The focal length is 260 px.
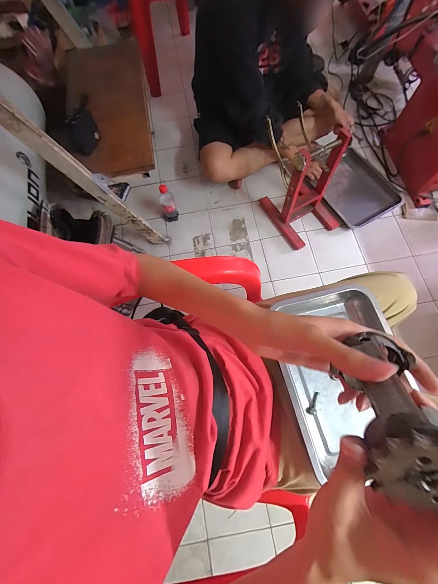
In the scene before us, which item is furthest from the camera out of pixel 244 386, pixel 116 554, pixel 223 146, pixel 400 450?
pixel 223 146

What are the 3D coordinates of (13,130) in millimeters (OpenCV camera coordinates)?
(-502, -394, 646)

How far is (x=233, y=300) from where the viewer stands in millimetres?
275

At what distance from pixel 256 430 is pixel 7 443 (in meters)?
0.341

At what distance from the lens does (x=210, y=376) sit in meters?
0.409

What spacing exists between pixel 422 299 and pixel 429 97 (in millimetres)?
902

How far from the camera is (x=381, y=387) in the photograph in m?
0.166

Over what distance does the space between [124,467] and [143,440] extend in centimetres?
4.1

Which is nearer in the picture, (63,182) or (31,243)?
(31,243)

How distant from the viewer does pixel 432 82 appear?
1.142m

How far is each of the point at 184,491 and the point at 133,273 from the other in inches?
11.59

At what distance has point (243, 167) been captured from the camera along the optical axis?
3.875 feet

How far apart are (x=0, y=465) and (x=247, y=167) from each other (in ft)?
4.062

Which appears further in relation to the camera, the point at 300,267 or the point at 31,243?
the point at 300,267

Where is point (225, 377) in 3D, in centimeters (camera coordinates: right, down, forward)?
(1.0, 14.3, 44.4)

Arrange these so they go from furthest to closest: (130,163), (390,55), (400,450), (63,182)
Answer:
(390,55) > (63,182) > (130,163) > (400,450)

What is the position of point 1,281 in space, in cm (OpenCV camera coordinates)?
(-18.3, -0.9, 22.2)

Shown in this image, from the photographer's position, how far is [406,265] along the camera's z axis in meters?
1.170

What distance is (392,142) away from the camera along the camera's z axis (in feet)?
4.595

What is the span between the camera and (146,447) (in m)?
0.327

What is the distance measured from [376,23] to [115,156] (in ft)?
5.248

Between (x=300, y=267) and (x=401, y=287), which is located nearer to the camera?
(x=401, y=287)

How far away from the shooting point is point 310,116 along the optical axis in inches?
49.39
